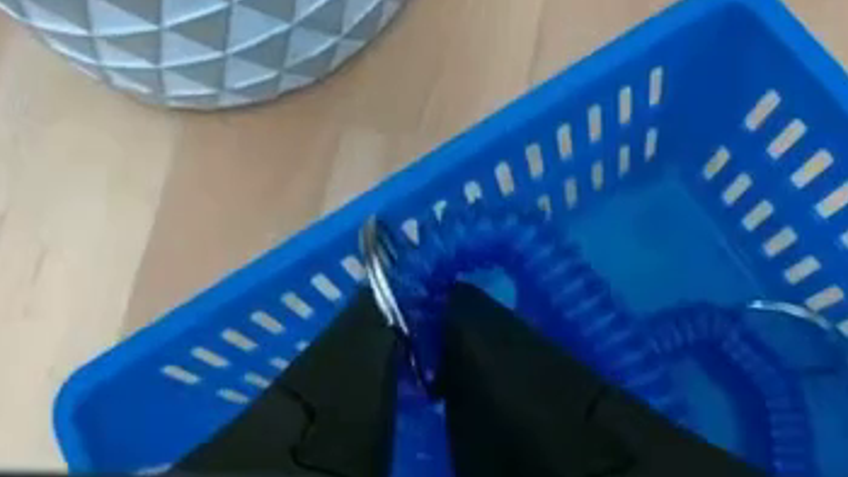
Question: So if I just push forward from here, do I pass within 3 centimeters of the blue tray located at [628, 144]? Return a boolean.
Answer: False

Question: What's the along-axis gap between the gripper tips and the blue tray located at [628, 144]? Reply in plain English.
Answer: In the gripper's forward direction, the gap from the tips to the blue tray located at [628, 144] measures 6.7 centimeters.

